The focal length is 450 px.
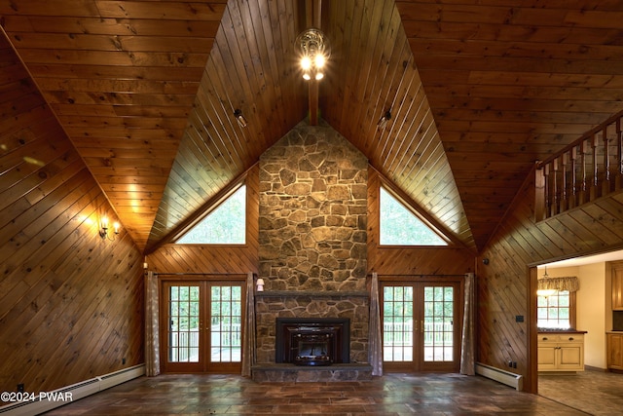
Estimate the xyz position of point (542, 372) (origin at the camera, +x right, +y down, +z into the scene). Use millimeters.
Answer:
(4103, 2920, 7957)

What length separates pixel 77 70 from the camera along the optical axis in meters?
4.29

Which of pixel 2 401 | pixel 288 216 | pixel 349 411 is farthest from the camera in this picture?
pixel 288 216

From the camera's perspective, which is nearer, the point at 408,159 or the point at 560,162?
the point at 560,162

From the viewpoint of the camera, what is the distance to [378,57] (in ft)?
17.1

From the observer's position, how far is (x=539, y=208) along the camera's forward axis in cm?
586

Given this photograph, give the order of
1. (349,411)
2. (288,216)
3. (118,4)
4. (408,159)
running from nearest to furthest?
(118,4)
(349,411)
(408,159)
(288,216)

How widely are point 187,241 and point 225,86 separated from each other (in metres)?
3.91

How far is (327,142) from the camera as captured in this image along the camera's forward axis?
8352 mm

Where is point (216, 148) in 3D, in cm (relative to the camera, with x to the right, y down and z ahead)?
(-137, -86, 648)

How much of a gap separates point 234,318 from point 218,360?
0.81 m

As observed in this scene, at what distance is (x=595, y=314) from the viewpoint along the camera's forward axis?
8727mm

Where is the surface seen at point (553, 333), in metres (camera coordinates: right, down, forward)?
(4.24, 2.20, 7.85)

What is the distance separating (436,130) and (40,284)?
500 cm

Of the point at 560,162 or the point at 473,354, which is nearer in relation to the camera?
the point at 560,162

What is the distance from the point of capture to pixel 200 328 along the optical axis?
8.19 m

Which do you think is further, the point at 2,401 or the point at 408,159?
the point at 408,159

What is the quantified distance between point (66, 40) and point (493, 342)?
24.2 ft

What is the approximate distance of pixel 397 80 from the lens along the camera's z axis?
525cm

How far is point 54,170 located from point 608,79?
20.2 feet

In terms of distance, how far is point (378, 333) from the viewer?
311 inches

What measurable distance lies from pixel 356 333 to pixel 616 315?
16.4 ft

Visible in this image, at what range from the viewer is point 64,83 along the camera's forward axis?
14.5 ft
